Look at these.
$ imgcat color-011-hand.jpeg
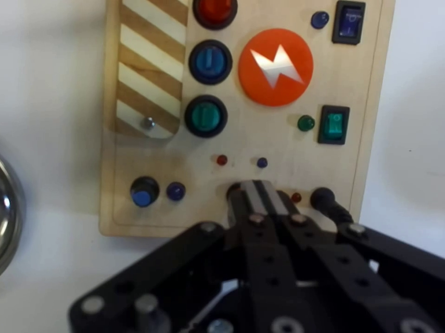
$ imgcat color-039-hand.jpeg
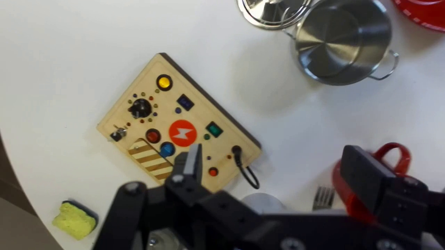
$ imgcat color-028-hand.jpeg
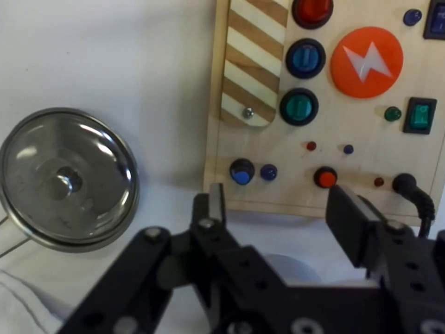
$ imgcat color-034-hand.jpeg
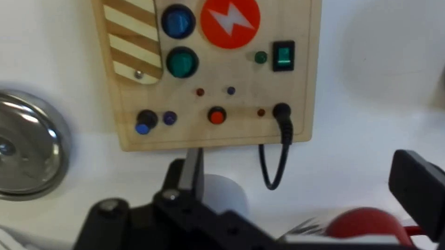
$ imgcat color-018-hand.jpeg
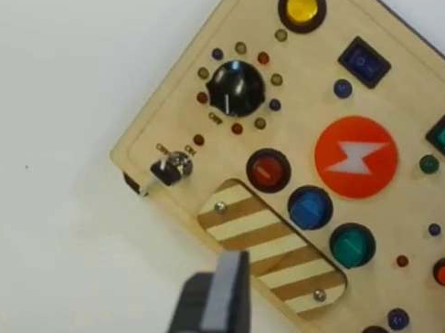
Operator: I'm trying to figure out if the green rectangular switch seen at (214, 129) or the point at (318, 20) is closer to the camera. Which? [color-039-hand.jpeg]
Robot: Should be the point at (318, 20).
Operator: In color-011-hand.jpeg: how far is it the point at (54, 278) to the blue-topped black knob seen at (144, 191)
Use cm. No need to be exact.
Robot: It's about 10 cm.
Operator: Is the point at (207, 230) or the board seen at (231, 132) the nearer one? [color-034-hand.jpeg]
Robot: The point at (207, 230) is closer.
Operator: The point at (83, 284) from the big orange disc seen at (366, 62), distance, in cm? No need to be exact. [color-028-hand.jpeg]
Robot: Around 26 cm, point to point.
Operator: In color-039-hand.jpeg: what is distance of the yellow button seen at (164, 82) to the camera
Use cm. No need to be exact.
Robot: It's about 34 cm away.
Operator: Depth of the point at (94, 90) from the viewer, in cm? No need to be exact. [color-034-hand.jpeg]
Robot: Depth: 28 cm.
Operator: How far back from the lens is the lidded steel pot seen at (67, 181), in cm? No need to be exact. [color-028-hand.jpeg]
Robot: Approximately 21 cm.
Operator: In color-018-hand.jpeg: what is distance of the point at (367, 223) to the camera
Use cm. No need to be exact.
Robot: The camera is 32 cm from the point at (367, 223).
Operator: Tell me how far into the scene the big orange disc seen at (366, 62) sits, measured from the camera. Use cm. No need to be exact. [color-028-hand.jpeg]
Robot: Roughly 20 cm.
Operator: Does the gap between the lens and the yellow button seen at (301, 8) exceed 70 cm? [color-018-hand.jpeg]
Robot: No.
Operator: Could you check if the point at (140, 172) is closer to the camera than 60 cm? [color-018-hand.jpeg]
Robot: Yes.
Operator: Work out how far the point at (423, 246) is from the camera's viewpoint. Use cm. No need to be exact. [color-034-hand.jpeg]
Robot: Close to 35 cm.
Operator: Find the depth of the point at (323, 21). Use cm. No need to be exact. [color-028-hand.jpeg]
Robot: Looks like 19 cm.
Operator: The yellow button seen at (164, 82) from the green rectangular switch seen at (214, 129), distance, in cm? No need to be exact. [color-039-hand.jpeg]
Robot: 9 cm
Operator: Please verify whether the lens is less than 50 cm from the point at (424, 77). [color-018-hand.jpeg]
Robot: Yes.
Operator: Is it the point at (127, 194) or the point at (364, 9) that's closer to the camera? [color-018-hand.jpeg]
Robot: That's the point at (364, 9).
